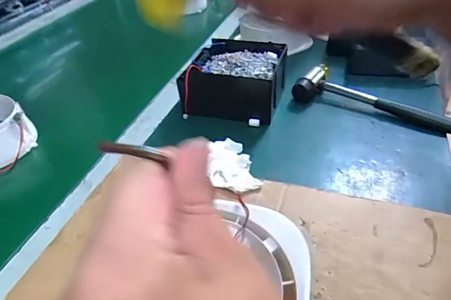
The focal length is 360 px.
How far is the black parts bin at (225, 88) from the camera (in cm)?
54.2
